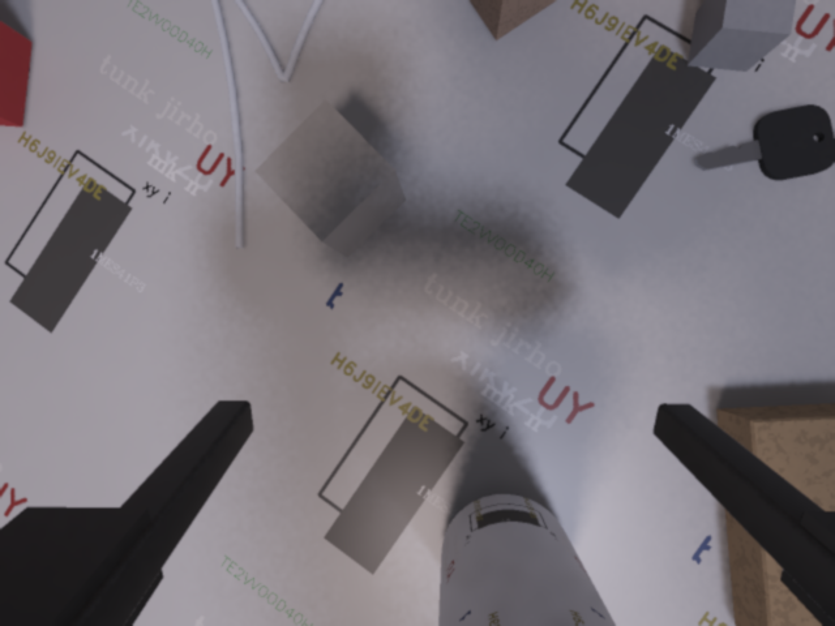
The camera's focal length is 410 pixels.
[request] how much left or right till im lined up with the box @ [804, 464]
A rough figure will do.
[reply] 13 centimeters right
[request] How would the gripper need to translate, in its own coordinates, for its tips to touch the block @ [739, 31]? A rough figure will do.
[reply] 11 centimeters right, then 11 centimeters up, then 8 centimeters forward
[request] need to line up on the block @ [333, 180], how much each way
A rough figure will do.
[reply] 4 centimeters left, then 6 centimeters up
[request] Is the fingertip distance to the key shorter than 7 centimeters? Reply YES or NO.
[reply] NO
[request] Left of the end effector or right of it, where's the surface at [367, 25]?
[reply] left
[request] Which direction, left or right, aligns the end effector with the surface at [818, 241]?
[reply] right
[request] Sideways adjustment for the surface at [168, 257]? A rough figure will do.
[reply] 12 centimeters left
